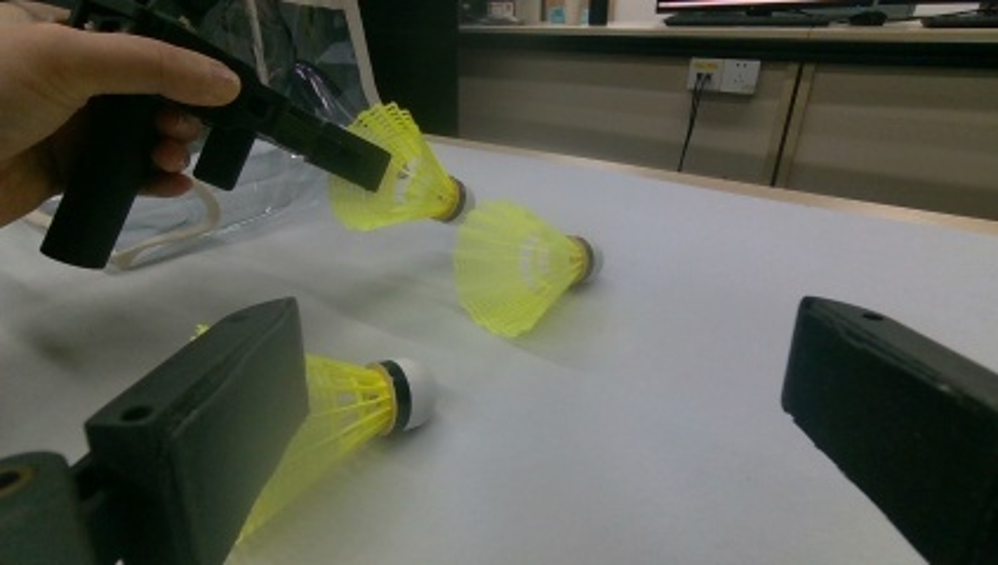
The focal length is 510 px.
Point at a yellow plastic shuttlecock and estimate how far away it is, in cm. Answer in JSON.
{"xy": [521, 262], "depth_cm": 26.5}
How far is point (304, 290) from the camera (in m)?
0.289
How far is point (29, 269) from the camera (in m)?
0.318
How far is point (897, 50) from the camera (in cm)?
110.9
